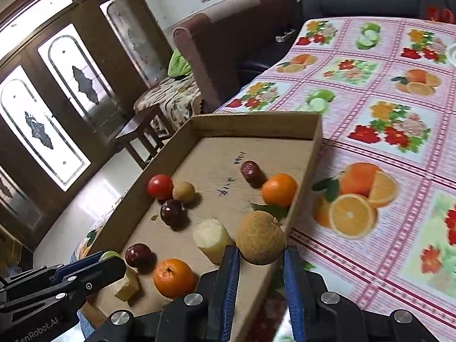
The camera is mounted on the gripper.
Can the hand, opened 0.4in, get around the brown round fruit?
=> no
